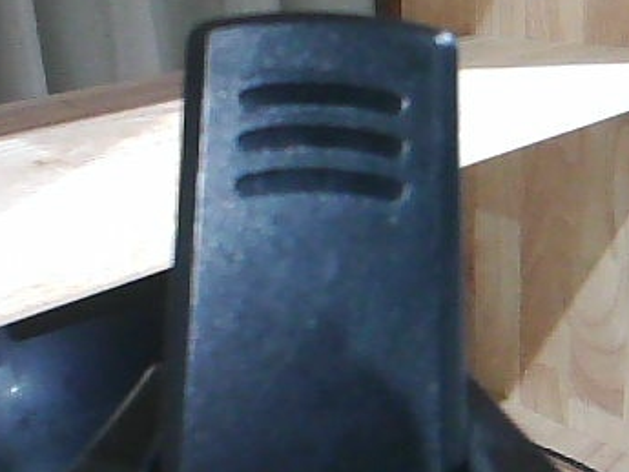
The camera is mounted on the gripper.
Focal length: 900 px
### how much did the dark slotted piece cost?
can't tell from the photo

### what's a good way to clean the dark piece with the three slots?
wipe it gently with a soft, dry cloth so you don't scratch the surface.

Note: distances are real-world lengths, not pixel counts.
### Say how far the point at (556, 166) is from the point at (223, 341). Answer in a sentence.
Taking depth into account, the point at (556, 166) and the point at (223, 341) are 66.6 centimetres apart.

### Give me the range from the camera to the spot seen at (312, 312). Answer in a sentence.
From the viewpoint of this photo, the spot seen at (312, 312) is 9.1 centimetres away.

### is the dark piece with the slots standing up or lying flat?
it looks like it's standing upright.

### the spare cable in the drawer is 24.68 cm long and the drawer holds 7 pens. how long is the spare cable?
24.68 cm

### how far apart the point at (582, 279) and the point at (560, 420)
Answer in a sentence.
The point at (582, 279) and the point at (560, 420) are 13.8 centimetres apart.

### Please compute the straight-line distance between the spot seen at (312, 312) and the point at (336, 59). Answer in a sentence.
The distance of the spot seen at (312, 312) from the point at (336, 59) is about 2.7 centimetres.

